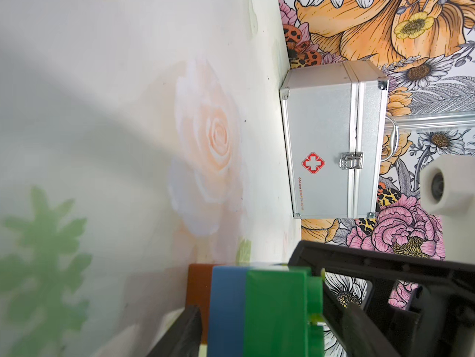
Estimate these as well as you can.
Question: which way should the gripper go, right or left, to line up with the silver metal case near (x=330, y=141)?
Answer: Right

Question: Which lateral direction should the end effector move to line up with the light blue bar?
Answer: Left

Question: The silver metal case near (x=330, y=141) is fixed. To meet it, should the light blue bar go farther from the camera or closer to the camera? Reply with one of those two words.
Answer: Farther

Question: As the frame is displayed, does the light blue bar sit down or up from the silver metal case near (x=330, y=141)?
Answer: Down

